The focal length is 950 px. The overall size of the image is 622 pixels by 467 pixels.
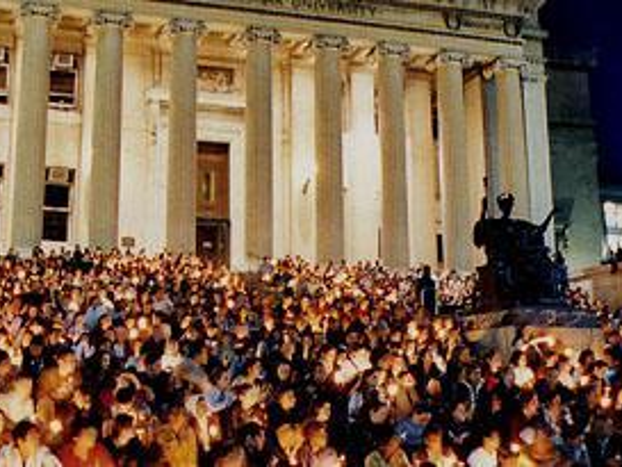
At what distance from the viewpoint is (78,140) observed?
30.8 meters

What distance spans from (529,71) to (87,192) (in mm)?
17012

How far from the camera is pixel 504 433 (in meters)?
9.22

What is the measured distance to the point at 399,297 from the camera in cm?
2213

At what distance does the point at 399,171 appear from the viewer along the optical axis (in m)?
31.7

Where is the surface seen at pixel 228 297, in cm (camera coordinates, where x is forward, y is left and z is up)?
(1679, 145, -113)

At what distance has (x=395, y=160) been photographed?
31.7 metres

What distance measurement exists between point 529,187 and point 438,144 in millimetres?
3777

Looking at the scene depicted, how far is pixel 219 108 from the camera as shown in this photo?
108 ft

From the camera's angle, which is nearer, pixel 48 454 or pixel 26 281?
pixel 48 454

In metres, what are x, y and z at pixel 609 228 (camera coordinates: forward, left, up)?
(47.59, -13.69, 0.21)

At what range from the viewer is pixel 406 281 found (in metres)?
25.6

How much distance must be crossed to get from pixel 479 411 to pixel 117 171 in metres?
19.2

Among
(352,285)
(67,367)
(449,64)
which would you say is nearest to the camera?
(67,367)

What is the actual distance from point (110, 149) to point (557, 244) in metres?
15.1

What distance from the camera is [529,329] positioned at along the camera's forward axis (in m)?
15.1

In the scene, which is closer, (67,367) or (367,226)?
(67,367)

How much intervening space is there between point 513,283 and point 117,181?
14.4 m

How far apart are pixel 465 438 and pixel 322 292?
11.7 m

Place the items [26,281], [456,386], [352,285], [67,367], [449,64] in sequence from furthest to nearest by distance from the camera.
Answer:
[449,64] > [352,285] > [26,281] > [456,386] > [67,367]

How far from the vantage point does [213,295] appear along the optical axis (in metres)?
17.6

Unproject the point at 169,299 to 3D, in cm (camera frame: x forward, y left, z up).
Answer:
(1623, 242, -114)

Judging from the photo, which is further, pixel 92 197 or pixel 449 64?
pixel 449 64
